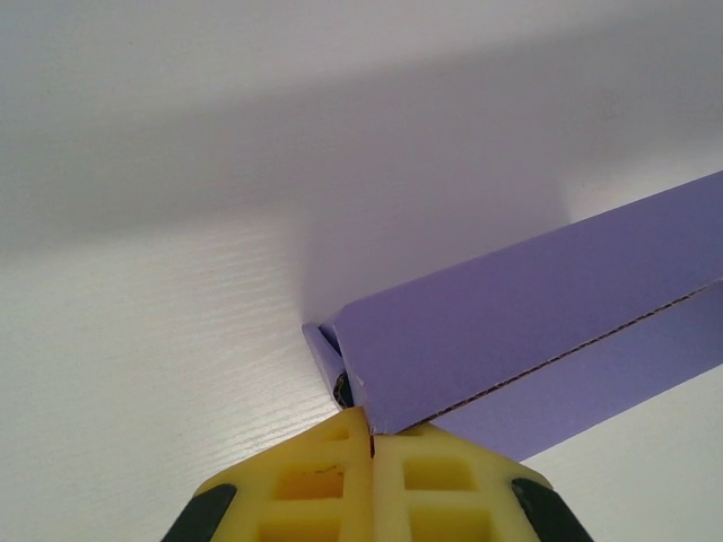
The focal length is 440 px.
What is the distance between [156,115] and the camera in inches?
7.16

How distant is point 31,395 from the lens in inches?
7.04

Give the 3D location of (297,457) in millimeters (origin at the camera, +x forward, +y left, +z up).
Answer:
(71, 10, -30)

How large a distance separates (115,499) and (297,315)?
0.111 meters

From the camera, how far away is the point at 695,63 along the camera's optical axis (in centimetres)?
24.9

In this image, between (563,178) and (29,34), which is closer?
(29,34)

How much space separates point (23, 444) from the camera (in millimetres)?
179

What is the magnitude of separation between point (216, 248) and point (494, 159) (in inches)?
5.56

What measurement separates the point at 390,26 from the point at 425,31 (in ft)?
0.057

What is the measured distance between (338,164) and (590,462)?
0.220 m

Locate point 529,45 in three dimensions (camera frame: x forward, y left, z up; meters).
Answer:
(0.222, -0.086, 0.114)

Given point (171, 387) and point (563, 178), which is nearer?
point (171, 387)

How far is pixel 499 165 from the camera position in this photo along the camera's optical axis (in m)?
0.223

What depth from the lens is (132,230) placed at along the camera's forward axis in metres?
0.183

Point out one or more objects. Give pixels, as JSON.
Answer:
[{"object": "raised box", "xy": [531, 328]}]

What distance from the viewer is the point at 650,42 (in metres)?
0.240

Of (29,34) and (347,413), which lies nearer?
(347,413)

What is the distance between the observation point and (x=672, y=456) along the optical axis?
0.269m
